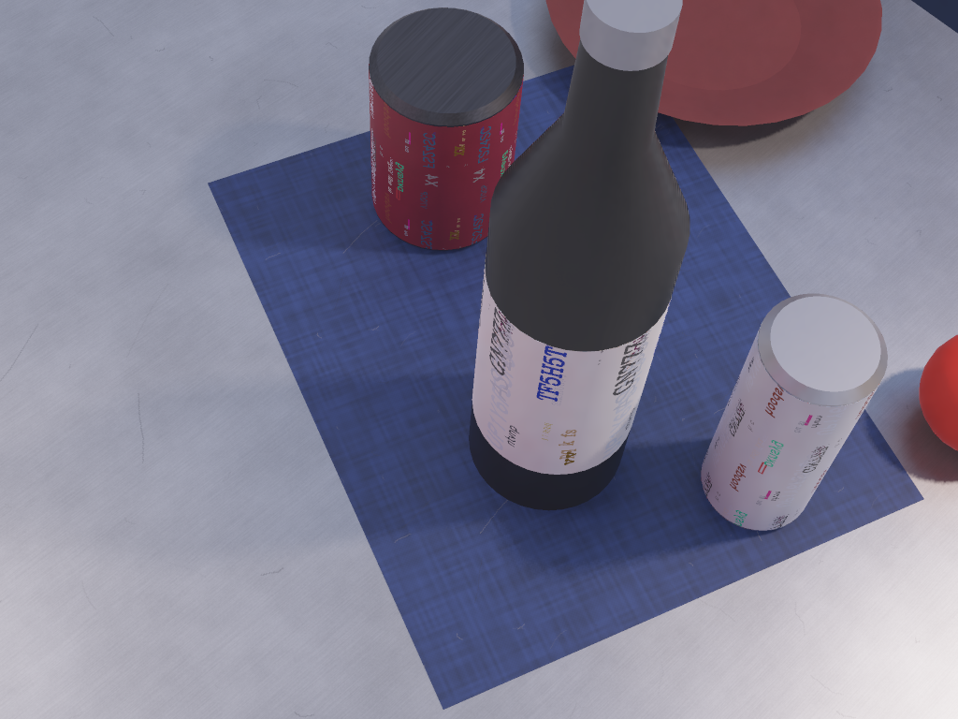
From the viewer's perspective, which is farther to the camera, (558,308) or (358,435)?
(358,435)

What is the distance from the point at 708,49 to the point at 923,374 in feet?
0.804

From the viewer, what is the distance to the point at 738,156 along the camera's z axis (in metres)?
0.789

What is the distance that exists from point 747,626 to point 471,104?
0.273 meters

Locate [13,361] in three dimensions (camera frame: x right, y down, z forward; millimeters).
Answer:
(-231, 1, 701)

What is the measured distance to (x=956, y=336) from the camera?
0.686 meters

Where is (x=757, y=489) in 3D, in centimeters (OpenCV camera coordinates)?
(12.5, 5.8, 63.5)

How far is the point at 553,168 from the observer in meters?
0.493

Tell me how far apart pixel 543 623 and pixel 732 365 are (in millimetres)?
171

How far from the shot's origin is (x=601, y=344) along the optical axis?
541 millimetres

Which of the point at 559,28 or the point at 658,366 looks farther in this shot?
the point at 559,28

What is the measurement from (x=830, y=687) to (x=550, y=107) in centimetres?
35.3

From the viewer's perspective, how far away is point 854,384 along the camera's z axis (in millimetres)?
563

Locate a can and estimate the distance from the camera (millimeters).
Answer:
(442, 124), 654 millimeters

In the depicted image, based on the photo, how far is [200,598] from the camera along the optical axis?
64.5 cm

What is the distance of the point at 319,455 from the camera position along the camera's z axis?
0.684 metres

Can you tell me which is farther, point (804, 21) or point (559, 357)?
point (804, 21)

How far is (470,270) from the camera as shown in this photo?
0.742 m
